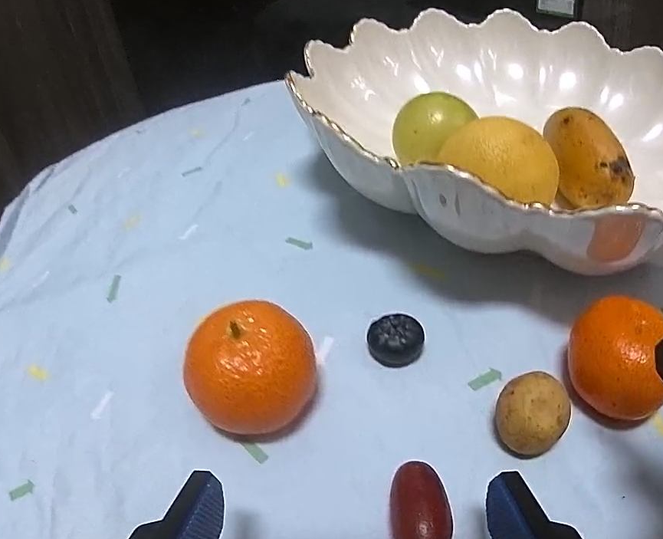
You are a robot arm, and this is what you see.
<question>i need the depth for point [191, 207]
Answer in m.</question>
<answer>0.274 meters</answer>
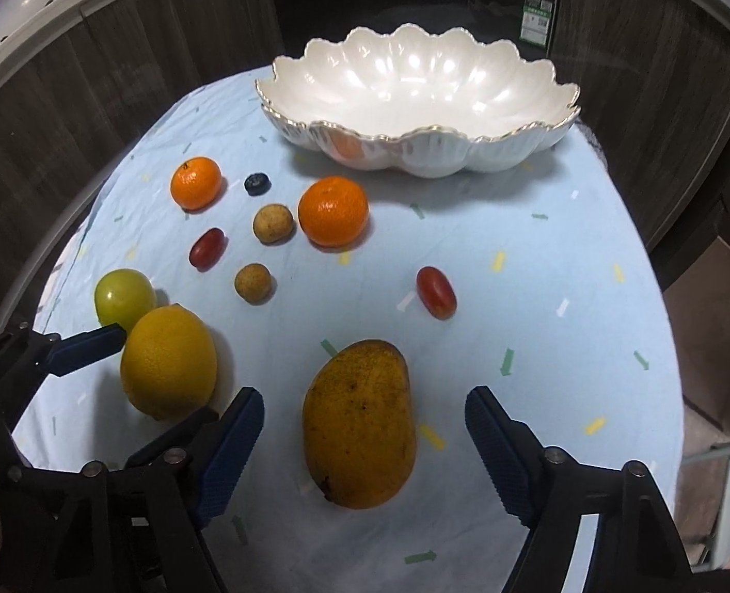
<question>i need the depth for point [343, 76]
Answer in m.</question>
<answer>0.294 meters</answer>
